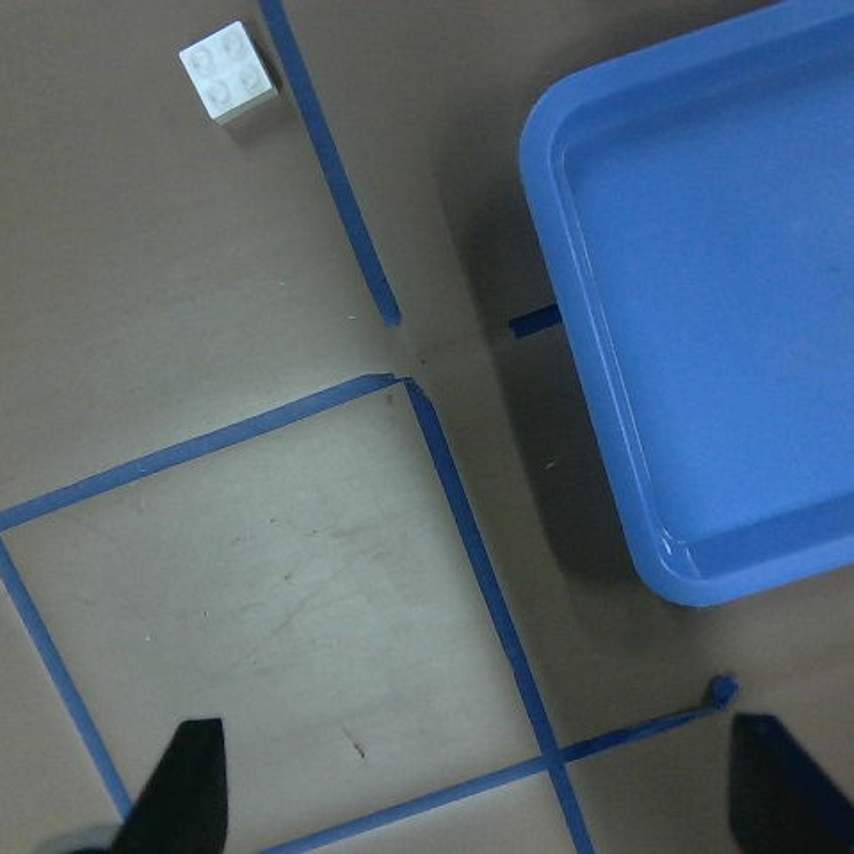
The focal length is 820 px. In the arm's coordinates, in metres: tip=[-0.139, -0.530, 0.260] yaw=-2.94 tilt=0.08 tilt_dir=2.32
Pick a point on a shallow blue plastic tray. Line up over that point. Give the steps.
Shallow blue plastic tray: pixel (755, 187)
Where the gripper would land: (421, 443)
Offset right in the picture ≈ 0.167 m
Offset up in the picture ≈ 0.126 m
Picture right, in the arm's axes = (cos(yaw), sin(yaw)) = (cos(-2.94), sin(-2.94)) = (-0.980, -0.200)
Picture up, in the arm's axes = (-sin(yaw), cos(yaw)) = (0.200, -0.980)
Move = offset right × picture right + offset up × picture up = 0.167 × (-0.980, -0.200) + 0.126 × (0.200, -0.980) = (-0.138, -0.157) m
Target = tip + move = (-0.139, -0.530) + (-0.138, -0.157) = (-0.277, -0.687) m
Distance to move = √((-0.138)² + (-0.157)²) = 0.209 m
Lined up before moving (within 0.02 m)? 0.209 ≥ 0.02, so no
